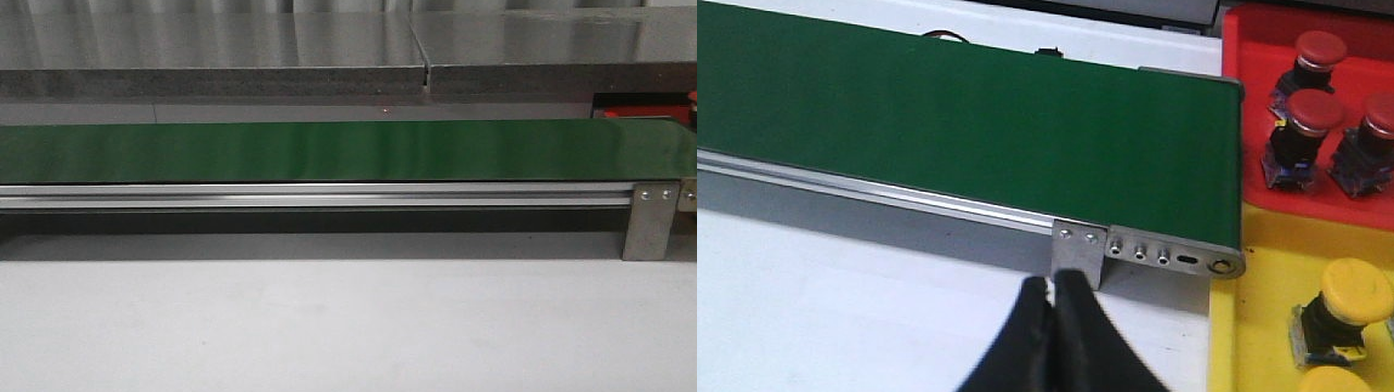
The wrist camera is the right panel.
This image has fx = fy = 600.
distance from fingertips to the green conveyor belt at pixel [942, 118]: 31 centimeters
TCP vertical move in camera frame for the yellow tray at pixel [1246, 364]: down
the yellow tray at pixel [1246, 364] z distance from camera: 37 centimeters
